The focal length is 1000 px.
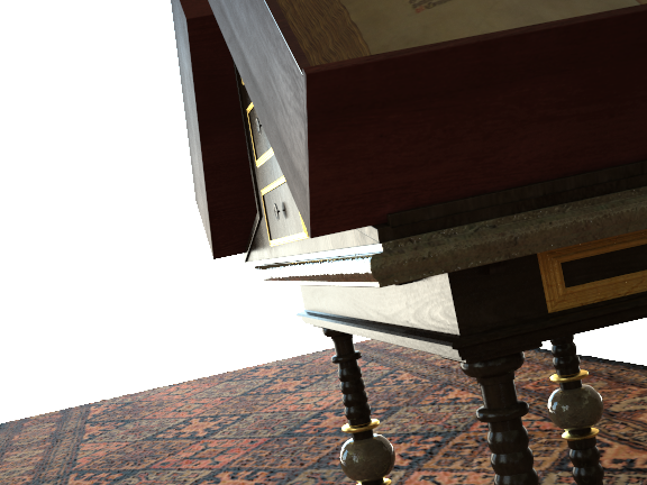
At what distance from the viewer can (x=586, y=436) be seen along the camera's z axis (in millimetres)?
2868

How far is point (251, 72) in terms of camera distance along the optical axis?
1612 millimetres

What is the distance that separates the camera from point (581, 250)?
1595mm

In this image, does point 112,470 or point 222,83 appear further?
point 112,470

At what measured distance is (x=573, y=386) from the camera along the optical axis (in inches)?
114

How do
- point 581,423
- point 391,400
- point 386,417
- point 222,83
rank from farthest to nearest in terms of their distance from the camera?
point 391,400
point 386,417
point 581,423
point 222,83

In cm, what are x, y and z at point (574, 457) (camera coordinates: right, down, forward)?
(72, 62, 289)

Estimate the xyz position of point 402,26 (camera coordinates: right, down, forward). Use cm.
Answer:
(10, -28, 133)

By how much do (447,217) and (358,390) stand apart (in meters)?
1.41

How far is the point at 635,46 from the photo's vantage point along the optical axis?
4.45 feet

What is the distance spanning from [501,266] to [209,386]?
8.28 m

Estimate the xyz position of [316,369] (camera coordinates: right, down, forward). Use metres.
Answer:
(-0.07, 1.19, 9.26)

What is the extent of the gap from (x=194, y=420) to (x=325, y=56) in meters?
6.71

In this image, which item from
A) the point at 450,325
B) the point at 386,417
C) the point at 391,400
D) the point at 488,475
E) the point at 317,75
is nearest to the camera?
the point at 317,75

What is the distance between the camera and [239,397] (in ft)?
27.7

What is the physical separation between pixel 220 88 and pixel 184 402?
22.0ft

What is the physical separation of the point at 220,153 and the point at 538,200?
1.32 metres

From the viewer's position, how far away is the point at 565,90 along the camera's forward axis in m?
1.37

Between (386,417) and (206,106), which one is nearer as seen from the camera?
(206,106)

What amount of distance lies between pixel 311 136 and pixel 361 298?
2.93ft

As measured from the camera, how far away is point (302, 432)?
20.8 ft

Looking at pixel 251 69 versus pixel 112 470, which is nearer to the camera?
pixel 251 69

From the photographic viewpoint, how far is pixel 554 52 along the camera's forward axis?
1.32 m
